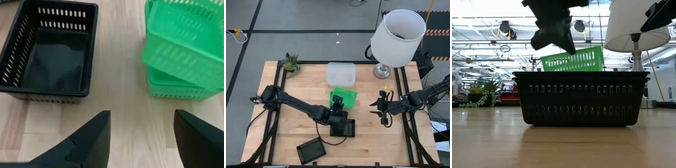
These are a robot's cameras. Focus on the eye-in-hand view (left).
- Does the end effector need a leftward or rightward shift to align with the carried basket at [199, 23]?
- right
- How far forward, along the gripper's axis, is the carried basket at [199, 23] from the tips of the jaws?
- about 207 millimeters
